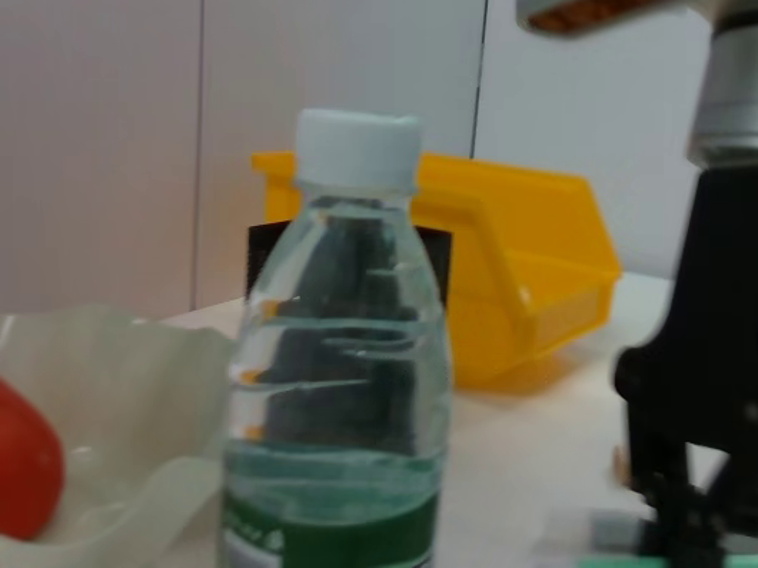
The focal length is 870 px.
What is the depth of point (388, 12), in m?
0.77
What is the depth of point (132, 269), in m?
0.58
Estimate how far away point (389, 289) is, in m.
0.21
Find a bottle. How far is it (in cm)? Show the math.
Pixel: (341, 368)
Opposite edges: (241, 336), (448, 350)
Size in pixels = sqrt((448 - 241)^2 + (350 - 336)^2) = 207 px
True size ≈ 5.3 cm
Distance = focal length * true size / size in pixels = 870 * 5.3 / 207 = 22.3 cm
